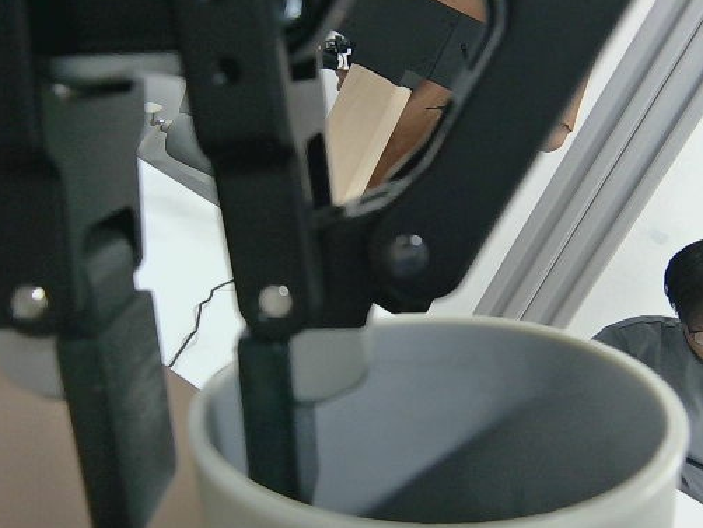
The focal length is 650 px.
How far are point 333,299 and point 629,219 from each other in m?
0.39

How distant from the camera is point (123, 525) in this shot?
95 mm

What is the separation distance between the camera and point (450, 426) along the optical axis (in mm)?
157

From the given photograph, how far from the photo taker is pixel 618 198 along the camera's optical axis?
0.42 m

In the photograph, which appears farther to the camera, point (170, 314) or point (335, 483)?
point (170, 314)

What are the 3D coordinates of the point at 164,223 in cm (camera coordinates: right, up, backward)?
(-33.8, 7.4, -118.0)

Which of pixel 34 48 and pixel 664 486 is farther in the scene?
pixel 664 486

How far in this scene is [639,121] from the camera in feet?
1.35

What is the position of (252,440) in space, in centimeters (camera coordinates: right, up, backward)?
(-1.4, -2.5, -9.2)

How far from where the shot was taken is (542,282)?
1.480 ft

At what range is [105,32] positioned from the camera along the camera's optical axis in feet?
0.25

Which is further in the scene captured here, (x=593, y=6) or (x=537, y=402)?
(x=537, y=402)

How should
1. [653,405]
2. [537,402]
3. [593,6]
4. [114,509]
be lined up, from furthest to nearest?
[537,402] → [653,405] → [114,509] → [593,6]

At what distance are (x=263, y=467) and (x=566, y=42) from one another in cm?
6.7

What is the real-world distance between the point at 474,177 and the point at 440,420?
9.4 centimetres

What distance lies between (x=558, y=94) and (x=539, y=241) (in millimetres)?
390

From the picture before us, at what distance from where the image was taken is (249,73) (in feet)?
0.25

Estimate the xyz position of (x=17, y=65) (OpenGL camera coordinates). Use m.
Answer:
(-0.038, 0.023, -0.074)

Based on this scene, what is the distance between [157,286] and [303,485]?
0.92m

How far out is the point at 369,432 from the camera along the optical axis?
0.15 metres

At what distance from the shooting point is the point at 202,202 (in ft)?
4.46

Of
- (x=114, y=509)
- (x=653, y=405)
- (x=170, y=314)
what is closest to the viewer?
(x=114, y=509)

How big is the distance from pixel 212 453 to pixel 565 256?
0.38m
